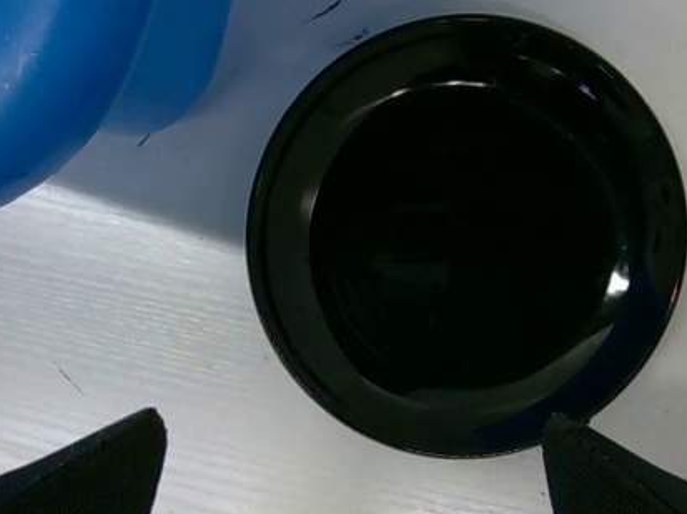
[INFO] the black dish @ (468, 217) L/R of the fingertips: Right.
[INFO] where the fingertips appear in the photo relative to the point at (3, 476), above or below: Above.
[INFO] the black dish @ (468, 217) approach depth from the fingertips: 101 millimeters.
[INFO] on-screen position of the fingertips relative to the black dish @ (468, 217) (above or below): Below.
